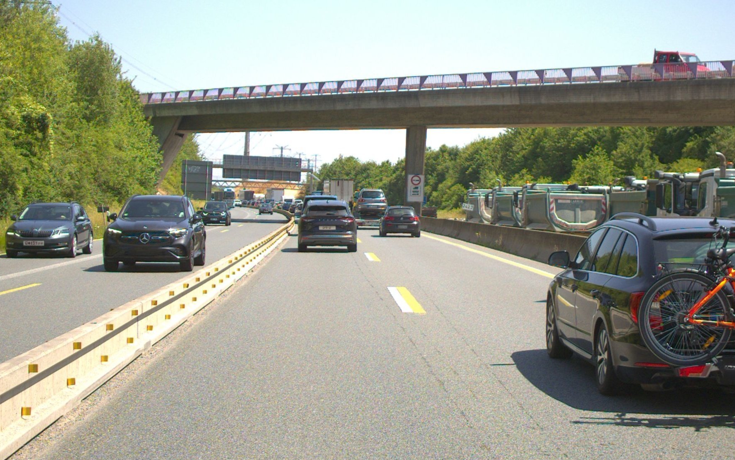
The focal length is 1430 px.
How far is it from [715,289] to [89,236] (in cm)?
3018

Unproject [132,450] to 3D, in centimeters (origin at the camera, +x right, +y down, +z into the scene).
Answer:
(-144, 135, 879)

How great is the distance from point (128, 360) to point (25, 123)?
4760 centimetres

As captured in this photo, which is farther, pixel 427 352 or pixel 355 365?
pixel 427 352

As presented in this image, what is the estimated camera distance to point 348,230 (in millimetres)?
43196

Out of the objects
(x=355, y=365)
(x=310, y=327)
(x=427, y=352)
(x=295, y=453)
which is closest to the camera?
(x=295, y=453)

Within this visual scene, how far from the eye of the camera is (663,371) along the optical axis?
33.2 feet

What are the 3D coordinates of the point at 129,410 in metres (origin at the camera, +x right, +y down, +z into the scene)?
(-1.72, 1.29, 10.32)

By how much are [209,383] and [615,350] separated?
11.0ft

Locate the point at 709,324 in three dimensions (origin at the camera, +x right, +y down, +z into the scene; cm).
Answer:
(225, 62, 941)

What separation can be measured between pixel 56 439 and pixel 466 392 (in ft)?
12.4

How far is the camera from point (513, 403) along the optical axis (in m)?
10.9

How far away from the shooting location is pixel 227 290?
22.5m

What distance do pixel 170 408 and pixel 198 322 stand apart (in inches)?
282

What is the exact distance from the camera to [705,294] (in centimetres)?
971

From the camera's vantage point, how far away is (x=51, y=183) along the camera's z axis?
57.8 m

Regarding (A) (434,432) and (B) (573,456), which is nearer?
(B) (573,456)

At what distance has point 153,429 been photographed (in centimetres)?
965

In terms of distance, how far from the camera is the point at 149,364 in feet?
43.1

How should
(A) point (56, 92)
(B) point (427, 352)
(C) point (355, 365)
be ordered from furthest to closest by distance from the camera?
(A) point (56, 92) → (B) point (427, 352) → (C) point (355, 365)

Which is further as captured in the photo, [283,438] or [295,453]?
[283,438]

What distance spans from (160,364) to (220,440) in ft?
14.1

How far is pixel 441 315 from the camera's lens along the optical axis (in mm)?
19171
